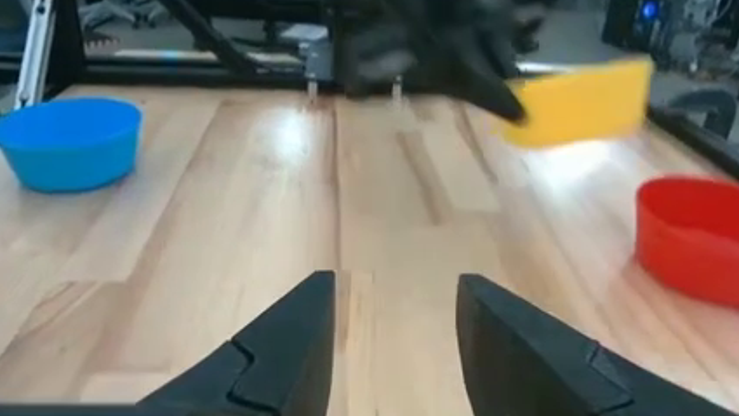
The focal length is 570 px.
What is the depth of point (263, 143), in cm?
57.6
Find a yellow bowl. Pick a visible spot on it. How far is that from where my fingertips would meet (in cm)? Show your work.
Where the fingertips would meet: pixel (407, 292), depth ≈ 10.9 cm
Yellow bowl: pixel (585, 103), depth ≈ 37.9 cm
Ahead = object depth − fingertip depth = 37.9 − 10.9 = 27.0 cm
Right of the fingertips ≈ 14.6 cm
Down from the fingertips ≈ -8.1 cm
Straight-line distance = √(ahead² + right² + down²) = √(27.0² + 14.6² + (-8.1)²) = 31.7 cm
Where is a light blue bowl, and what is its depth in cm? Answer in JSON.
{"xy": [73, 152], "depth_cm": 44.5}
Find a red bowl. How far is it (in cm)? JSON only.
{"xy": [727, 270], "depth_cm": 35.1}
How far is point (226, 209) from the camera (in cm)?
45.3
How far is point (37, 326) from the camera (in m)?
0.32
